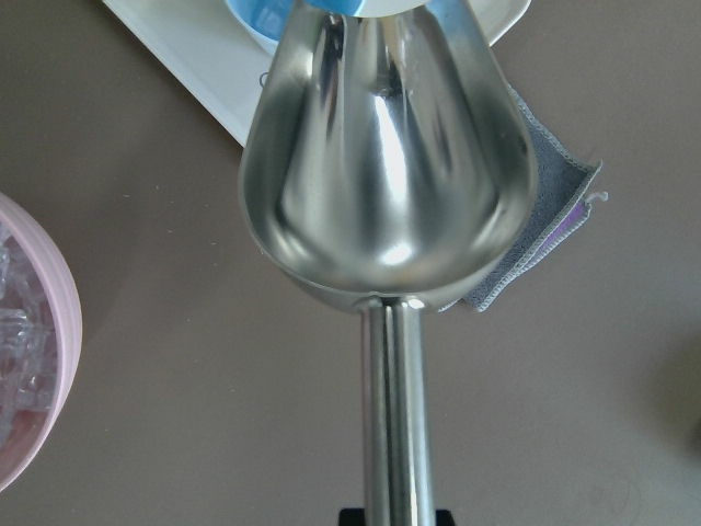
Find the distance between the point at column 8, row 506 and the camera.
14.0 in
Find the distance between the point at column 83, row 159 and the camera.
13.0 in
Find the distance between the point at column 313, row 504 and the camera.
14.8 in
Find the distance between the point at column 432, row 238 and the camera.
4.6 in
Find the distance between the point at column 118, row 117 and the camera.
12.9 in
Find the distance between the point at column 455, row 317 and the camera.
14.4 in
